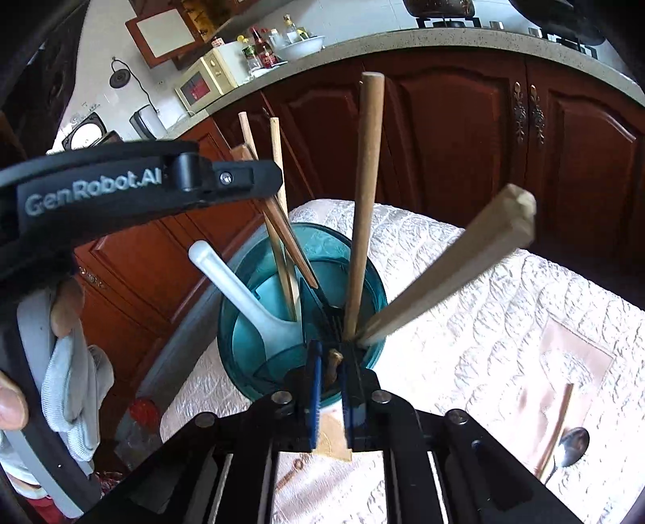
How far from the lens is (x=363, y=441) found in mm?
67

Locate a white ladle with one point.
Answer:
(242, 290)

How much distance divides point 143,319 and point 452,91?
141.9 centimetres

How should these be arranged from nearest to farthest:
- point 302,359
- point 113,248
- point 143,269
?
point 302,359 < point 113,248 < point 143,269

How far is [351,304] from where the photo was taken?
129mm

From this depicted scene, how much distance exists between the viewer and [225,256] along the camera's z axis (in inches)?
48.59

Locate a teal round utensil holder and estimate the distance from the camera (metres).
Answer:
(245, 342), 0.178 metres

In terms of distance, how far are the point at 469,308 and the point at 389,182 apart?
2.122 feet

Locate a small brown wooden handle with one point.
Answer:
(333, 364)

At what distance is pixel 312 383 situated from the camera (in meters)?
0.088

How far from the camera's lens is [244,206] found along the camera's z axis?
121.7 cm

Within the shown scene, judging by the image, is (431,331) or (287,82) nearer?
(431,331)

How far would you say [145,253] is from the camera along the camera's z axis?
0.871 meters

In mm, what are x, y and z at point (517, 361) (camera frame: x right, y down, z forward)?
(183, 71, 177)

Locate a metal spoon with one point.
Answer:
(571, 447)

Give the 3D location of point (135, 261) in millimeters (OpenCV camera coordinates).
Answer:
(-820, -111, 845)

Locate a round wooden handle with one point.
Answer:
[365,202]

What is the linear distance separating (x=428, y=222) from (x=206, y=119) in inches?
44.84

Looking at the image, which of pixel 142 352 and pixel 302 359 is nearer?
pixel 302 359

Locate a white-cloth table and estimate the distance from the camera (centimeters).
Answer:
(463, 302), 22.0 centimeters

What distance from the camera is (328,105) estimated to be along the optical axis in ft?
1.994

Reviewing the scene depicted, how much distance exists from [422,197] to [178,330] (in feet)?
4.128

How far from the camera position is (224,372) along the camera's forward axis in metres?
0.292
